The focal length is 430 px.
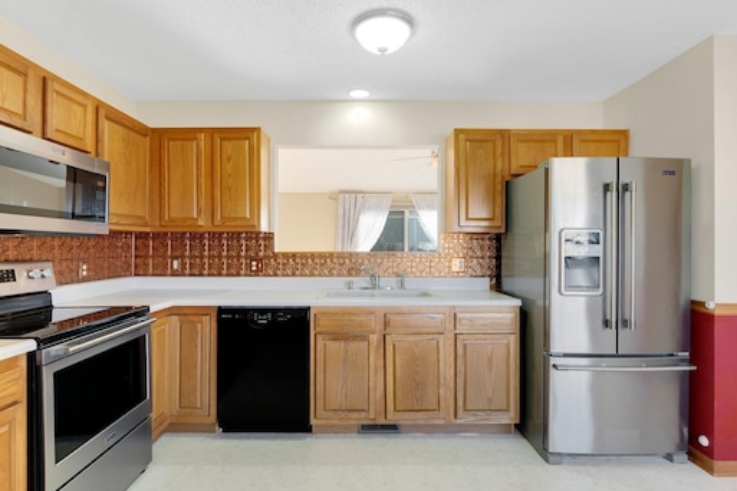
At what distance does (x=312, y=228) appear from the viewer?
6811 mm

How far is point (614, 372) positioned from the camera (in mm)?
2533

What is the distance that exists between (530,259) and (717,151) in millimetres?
1148

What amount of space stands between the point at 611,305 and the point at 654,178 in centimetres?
77

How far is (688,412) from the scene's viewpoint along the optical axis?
259cm

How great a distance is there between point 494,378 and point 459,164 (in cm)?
153

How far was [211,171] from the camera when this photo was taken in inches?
123

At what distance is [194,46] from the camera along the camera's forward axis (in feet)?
8.34

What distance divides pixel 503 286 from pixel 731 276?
1.35 m

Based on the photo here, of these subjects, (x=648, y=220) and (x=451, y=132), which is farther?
(x=451, y=132)

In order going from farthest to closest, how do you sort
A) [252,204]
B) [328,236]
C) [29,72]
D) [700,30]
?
[328,236], [252,204], [700,30], [29,72]

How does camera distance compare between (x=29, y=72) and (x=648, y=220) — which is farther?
(x=648, y=220)

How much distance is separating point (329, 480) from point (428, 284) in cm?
164

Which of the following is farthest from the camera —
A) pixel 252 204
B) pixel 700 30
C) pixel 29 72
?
pixel 252 204

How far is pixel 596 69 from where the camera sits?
2891 millimetres

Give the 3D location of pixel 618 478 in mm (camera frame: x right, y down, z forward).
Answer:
(1373, 1283, 2397)

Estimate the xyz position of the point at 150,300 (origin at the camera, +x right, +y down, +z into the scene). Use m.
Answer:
(-1.40, 0.35, 2.74)

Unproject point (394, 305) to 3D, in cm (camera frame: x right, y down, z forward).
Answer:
(17, 39, 285)

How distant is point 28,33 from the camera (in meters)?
2.41

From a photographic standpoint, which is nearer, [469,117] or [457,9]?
[457,9]

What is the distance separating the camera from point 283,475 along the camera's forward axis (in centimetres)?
236

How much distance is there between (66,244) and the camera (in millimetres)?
2734

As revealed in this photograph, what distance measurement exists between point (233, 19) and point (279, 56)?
46 cm
